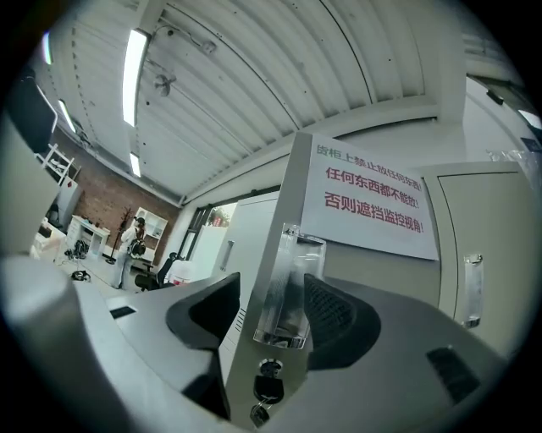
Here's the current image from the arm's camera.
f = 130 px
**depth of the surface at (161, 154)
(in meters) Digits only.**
2.00

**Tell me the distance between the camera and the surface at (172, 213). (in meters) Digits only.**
3.76

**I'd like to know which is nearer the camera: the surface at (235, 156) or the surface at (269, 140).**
surface at (269, 140)

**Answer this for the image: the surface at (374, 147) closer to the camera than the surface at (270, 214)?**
No.

